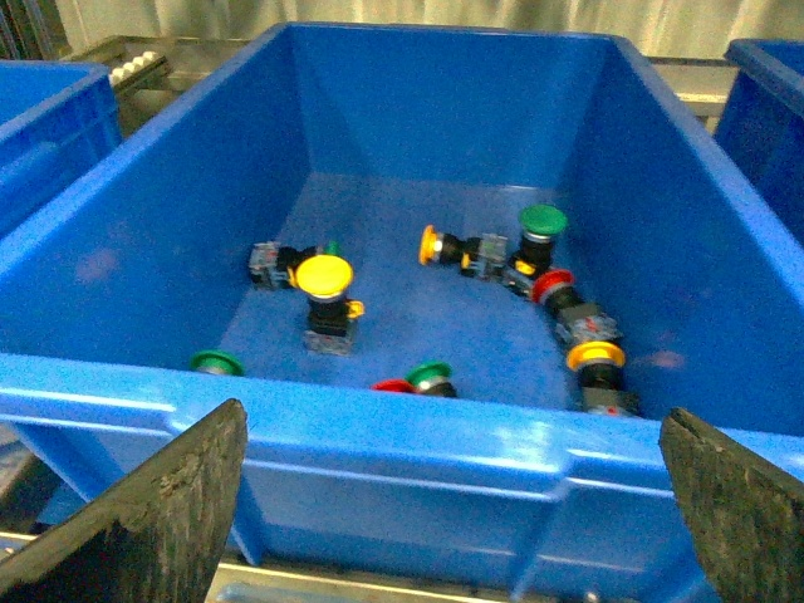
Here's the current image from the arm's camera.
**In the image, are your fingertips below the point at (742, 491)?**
No.

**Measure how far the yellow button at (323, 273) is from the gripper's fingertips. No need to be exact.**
I'd put it at 27 cm.

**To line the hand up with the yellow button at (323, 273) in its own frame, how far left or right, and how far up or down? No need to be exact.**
Move the gripper 6 cm to the left and 9 cm down.

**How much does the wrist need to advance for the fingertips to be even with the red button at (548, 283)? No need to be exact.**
29 cm or so.

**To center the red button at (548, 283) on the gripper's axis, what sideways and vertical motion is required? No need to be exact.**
Aligning the claw with the red button at (548, 283) in gripper coordinates takes 11 cm to the right and 12 cm down.

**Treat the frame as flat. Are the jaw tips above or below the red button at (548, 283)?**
The jaw tips appear below the red button at (548, 283) in the frame.

